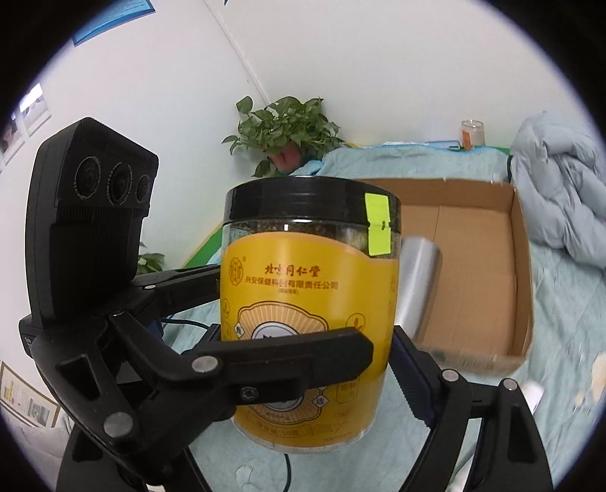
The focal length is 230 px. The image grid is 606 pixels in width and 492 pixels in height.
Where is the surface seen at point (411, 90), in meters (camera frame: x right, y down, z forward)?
(0.398, -0.629, 0.617)

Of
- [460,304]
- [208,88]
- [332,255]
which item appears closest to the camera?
[332,255]

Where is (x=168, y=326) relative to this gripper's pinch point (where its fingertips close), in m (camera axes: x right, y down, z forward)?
(-0.357, 0.136, 0.394)

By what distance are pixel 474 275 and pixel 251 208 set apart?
14.63 inches

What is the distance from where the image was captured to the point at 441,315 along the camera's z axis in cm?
29.1

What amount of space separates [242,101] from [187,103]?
0.830 feet

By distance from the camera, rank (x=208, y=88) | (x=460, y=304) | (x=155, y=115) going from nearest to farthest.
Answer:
(x=460, y=304) → (x=155, y=115) → (x=208, y=88)

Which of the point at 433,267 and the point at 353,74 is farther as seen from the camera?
the point at 353,74

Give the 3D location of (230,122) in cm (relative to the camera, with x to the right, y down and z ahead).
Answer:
(-31.7, -60.1, 84.4)

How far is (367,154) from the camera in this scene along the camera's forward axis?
77.8 cm

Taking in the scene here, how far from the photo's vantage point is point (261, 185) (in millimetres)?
86

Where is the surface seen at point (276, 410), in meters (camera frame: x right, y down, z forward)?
(-0.012, 0.063, 0.083)

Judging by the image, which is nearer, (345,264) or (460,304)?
(345,264)

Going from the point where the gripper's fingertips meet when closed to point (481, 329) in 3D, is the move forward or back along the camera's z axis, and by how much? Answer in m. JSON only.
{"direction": "forward", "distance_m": 0.115}

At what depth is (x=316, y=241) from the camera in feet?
0.263

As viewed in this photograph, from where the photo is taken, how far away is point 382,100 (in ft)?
2.349

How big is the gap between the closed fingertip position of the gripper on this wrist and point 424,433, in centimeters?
23.2

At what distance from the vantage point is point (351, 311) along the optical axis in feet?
0.272

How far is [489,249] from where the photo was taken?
31.9cm

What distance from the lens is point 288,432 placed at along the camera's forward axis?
83 mm

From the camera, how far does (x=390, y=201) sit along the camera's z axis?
0.296ft

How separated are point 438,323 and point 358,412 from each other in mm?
259

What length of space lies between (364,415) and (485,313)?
28.7 centimetres

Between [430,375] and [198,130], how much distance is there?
1.003 metres

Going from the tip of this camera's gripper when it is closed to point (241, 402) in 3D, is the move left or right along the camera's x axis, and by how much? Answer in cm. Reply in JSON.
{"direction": "left", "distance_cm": 2.0}

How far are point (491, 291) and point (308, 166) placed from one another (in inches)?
29.74
